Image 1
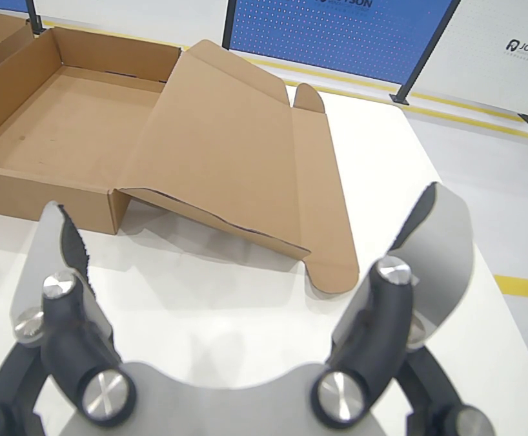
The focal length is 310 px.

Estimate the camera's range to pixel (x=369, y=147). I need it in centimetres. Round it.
51 centimeters.

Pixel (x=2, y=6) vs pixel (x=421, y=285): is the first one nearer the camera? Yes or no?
No.

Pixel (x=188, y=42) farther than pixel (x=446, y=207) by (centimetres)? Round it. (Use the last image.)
213 centimeters.

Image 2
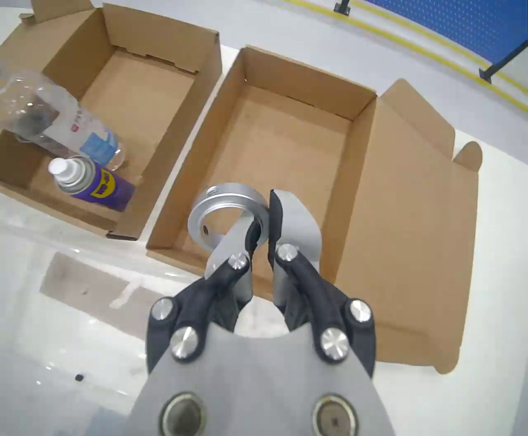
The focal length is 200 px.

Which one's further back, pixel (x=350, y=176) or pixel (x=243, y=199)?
Pixel (x=350, y=176).

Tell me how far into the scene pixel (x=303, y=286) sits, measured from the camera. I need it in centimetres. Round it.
8 centimeters.

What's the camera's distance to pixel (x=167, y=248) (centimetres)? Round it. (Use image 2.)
26 centimeters.

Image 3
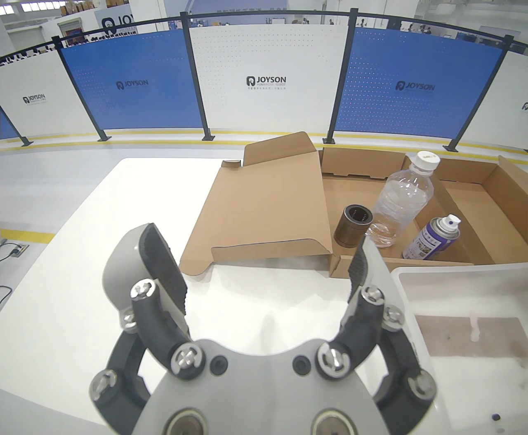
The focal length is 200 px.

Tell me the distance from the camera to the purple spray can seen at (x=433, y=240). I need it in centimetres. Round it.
29 centimeters.

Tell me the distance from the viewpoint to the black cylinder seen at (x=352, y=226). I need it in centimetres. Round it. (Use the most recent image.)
34 centimeters.

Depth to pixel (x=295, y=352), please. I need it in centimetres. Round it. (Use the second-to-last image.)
6 centimeters.

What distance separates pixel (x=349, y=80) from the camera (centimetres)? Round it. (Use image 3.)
190 centimeters.

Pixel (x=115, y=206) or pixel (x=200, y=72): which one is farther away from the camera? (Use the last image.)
Pixel (x=200, y=72).

